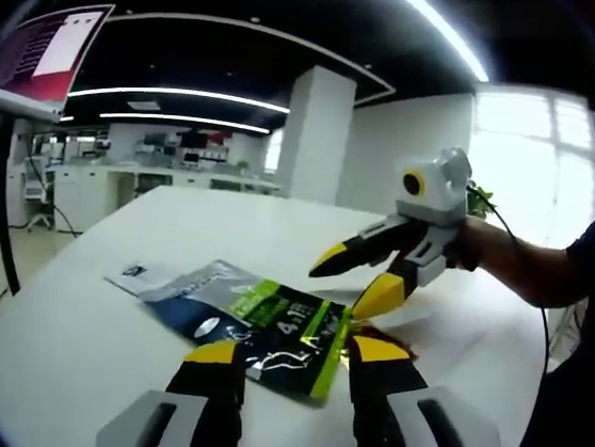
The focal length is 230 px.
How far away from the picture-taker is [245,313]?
6.50 inches

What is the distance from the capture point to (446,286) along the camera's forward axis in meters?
0.31

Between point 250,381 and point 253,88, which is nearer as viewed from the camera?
point 250,381

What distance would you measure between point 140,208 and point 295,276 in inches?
15.53

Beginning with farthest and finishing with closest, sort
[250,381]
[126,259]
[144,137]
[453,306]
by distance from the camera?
1. [144,137]
2. [453,306]
3. [126,259]
4. [250,381]

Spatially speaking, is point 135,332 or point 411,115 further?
point 411,115

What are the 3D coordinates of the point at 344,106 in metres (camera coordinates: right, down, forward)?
(0.679, -1.683, 2.871)

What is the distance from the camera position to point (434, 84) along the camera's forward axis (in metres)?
2.38

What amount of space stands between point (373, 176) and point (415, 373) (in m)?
3.71

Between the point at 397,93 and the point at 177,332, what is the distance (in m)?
3.97

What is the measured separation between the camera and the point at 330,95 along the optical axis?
9.032 ft

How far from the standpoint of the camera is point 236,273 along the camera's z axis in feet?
0.75

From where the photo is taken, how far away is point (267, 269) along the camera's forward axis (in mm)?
262

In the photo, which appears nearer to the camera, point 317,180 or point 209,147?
point 317,180

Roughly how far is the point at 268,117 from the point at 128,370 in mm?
5944

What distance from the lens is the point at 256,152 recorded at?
5514mm

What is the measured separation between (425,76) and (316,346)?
3.55 m

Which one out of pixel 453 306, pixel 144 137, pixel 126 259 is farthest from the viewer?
pixel 144 137

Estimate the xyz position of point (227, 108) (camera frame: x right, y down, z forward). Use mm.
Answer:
(-1693, -2858, 4856)

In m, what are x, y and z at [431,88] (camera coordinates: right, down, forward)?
(1.958, -2.017, 2.436)

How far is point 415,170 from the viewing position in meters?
0.20

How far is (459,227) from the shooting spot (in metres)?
0.19

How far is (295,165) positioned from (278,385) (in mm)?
2850
